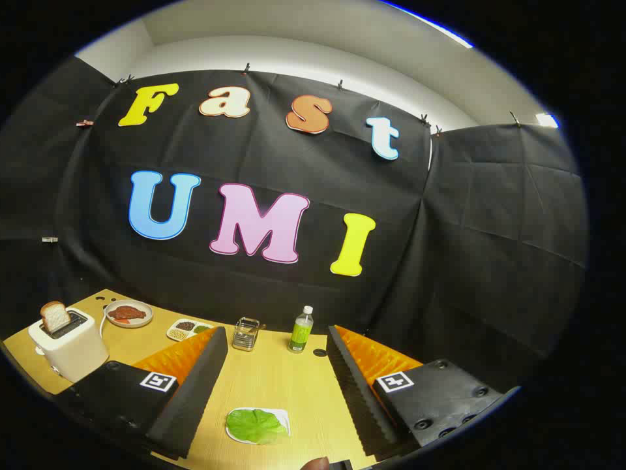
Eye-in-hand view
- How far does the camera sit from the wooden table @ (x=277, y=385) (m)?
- Looks like 0.443 m.
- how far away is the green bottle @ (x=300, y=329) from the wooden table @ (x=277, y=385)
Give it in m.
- Approximately 0.225 m.
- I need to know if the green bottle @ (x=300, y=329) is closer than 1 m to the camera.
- Yes.
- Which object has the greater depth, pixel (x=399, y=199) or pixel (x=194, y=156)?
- Pixel (x=399, y=199) is the more distant one.
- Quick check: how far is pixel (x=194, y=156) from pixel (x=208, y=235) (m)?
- I get 0.381 m.
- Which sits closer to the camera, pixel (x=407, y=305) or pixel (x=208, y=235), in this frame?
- Pixel (x=208, y=235) is nearer the lens.
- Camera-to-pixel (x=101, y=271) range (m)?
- Its depth is about 0.619 m.
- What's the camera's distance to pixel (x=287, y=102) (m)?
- I'd estimate 0.805 m.
